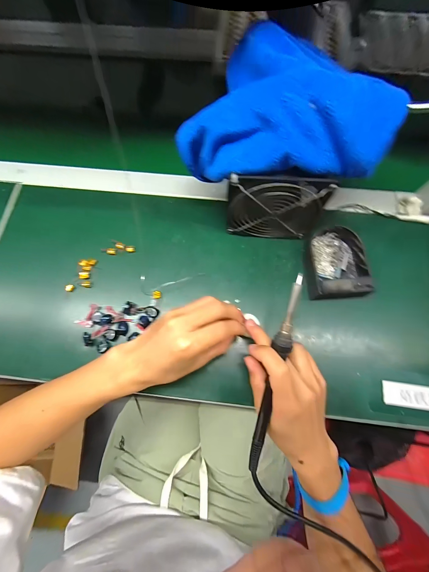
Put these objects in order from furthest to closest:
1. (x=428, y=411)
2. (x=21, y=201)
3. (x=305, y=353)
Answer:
1. (x=21, y=201)
2. (x=428, y=411)
3. (x=305, y=353)

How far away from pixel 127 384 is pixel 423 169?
61.6cm

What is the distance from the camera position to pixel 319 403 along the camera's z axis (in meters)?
0.257

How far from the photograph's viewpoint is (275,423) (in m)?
0.246

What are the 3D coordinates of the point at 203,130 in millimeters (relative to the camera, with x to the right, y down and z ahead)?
(-12, -166, 257)

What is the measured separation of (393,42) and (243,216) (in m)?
0.520

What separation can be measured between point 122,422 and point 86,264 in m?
0.403

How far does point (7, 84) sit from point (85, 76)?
0.248 meters

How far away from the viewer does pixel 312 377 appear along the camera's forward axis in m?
0.258

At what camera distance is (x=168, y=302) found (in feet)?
1.112

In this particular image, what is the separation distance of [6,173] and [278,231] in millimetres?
455

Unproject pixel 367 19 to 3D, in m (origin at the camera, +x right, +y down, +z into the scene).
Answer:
(0.315, -0.548, 0.494)

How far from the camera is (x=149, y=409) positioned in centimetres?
52.2

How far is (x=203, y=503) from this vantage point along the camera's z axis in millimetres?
369

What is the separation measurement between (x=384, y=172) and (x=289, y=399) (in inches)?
21.05

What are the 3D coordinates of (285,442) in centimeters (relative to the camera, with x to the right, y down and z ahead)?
(7.5, 16.6, 25.5)

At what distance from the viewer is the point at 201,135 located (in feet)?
0.860

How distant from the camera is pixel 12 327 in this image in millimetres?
402

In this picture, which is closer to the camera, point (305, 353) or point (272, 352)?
point (272, 352)

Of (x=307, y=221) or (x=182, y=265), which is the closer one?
(x=307, y=221)

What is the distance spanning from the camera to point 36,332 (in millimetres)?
445

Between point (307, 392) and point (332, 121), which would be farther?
point (307, 392)

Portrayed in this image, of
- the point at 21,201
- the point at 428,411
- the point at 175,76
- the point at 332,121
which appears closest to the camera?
the point at 332,121
